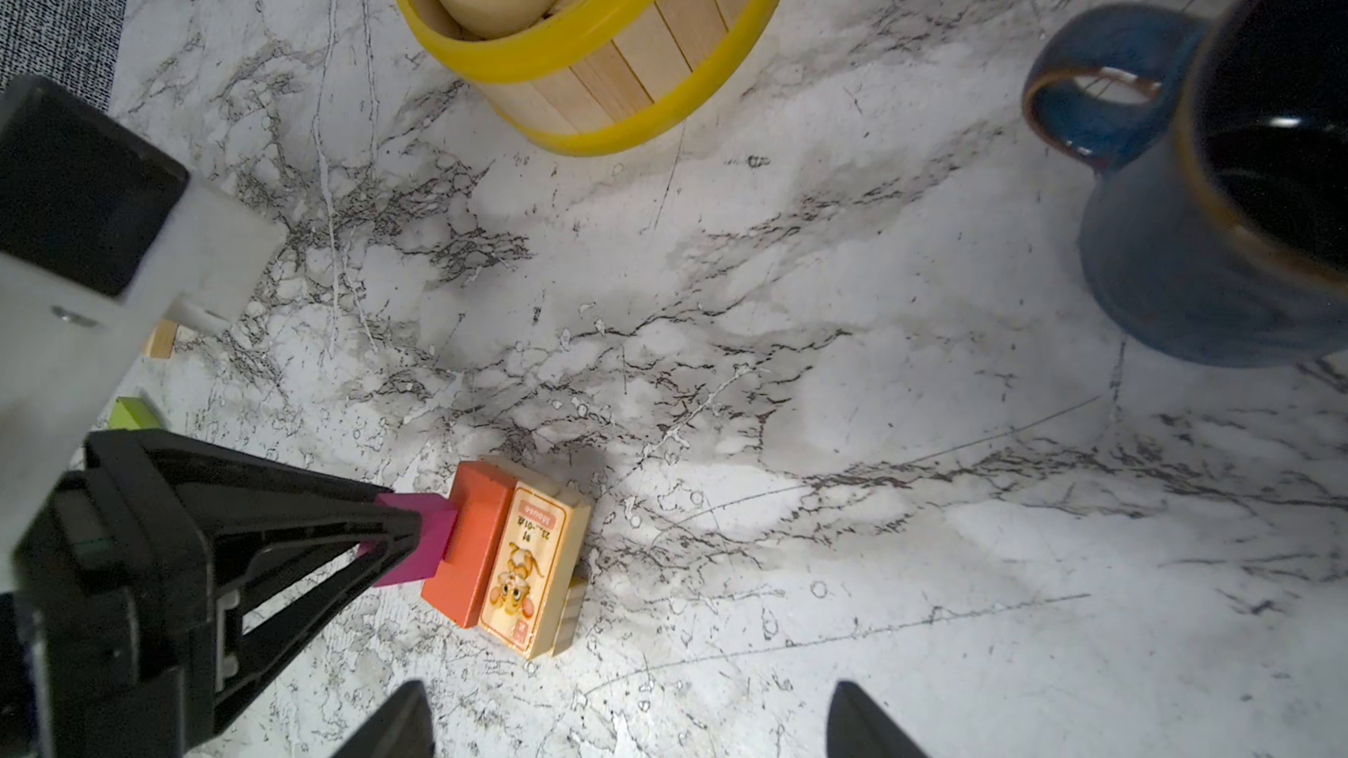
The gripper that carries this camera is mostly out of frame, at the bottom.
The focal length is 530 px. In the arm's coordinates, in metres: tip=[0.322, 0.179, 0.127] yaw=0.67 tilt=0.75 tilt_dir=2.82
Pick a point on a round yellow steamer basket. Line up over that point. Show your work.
Round yellow steamer basket: pixel (614, 68)
Going straight down, the gripper lands at: (768, 599)
Offset right in the image ≈ -0.039 m
Offset up in the image ≈ 0.183 m
Image right, in the arm's axes = (cos(yaw), sin(yaw)) = (cos(0.67), sin(0.67)) = (0.784, 0.621)
Image up, in the arm's axes = (-sin(yaw), cos(yaw)) = (-0.621, 0.784)
Move = offset right × image right + offset up × image up = -0.039 × (0.784, 0.621) + 0.183 × (-0.621, 0.784) = (-0.144, 0.119) m
Target = tip + move = (0.322, 0.179) + (-0.144, 0.119) = (0.178, 0.298) m
Distance to move = √((-0.144)² + 0.119²) = 0.187 m
Already lined up (within 0.02 m)? 0.187 ≥ 0.02, so no
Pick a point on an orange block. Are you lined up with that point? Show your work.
Orange block: pixel (482, 487)
Going straight down, the gripper lands at: (768, 599)
Offset right in the image ≈ -0.112 m
Offset up in the image ≈ 0.039 m
Image right, in the arm's axes = (cos(yaw), sin(yaw)) = (cos(0.67), sin(0.67)) = (0.784, 0.621)
Image up, in the arm's axes = (-sin(yaw), cos(yaw)) = (-0.621, 0.784)
Move = offset right × image right + offset up × image up = -0.112 × (0.784, 0.621) + 0.039 × (-0.621, 0.784) = (-0.112, -0.039) m
Target = tip + move = (0.322, 0.179) + (-0.112, -0.039) = (0.210, 0.140) m
Distance to move = √((-0.112)² + (-0.039)²) = 0.119 m
Lined up (within 0.02 m)? 0.119 ≥ 0.02, so no
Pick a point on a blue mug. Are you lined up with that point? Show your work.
Blue mug: pixel (1247, 223)
Going straight down, the gripper lands at: (768, 599)
Offset right in the image ≈ 0.101 m
Offset up in the image ≈ 0.077 m
Image right, in the arm's axes = (cos(yaw), sin(yaw)) = (cos(0.67), sin(0.67)) = (0.784, 0.621)
Image up, in the arm's axes = (-sin(yaw), cos(yaw)) = (-0.621, 0.784)
Move = offset right × image right + offset up × image up = 0.101 × (0.784, 0.621) + 0.077 × (-0.621, 0.784) = (0.031, 0.123) m
Target = tip + move = (0.322, 0.179) + (0.031, 0.123) = (0.353, 0.302) m
Distance to move = √(0.031² + 0.123²) = 0.127 m
Lined up (within 0.02 m)? 0.127 ≥ 0.02, so no
